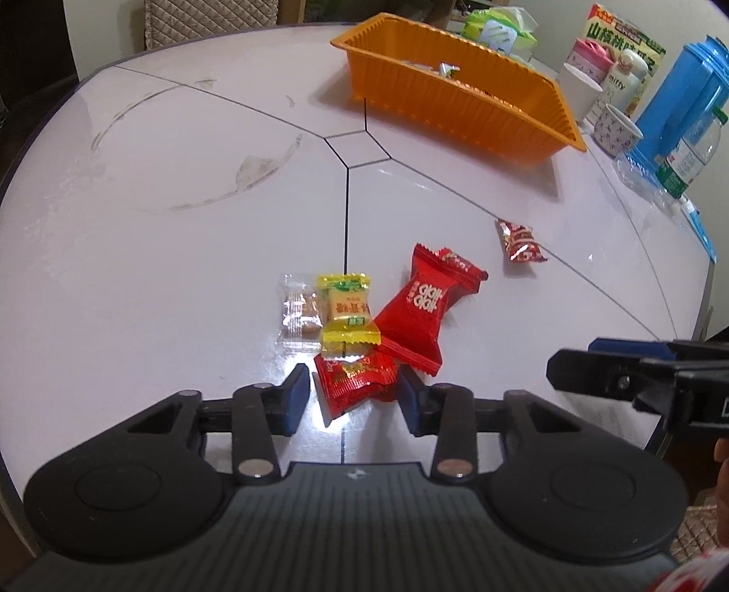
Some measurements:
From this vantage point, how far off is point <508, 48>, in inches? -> Around 17.3 inches
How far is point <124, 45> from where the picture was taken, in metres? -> Around 0.788 metres
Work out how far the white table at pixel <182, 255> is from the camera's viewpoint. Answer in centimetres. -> Around 20.5 centimetres
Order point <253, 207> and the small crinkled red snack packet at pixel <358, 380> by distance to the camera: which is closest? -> The small crinkled red snack packet at pixel <358, 380>
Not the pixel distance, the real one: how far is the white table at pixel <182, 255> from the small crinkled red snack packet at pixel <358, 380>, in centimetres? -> Around 14.1 centimetres
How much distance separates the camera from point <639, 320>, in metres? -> Around 0.259 metres
